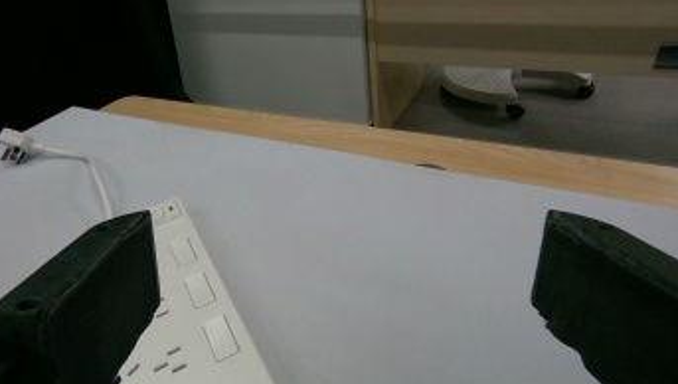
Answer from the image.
Q: Depth check: which is nearer the camera, the spot at pixel (425, 218) or the spot at pixel (226, 305)?
A: spot at pixel (226, 305)
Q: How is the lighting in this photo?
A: The lighting is rather dim and soft, with the upper left corner almost completely black.
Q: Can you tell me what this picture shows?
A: Two dark gripper fingers reach over a white-covered wooden table where a white power strip and its plug lie, with office furniture and a wheeled chair base in the background.
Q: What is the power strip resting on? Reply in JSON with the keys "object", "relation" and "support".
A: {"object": "power strip", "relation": "on", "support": "white surface covering the table"}
Q: Who is nearer to the camera, the spot at pixel (566, 123) or the plug at (16, 143)?
A: plug at (16, 143)
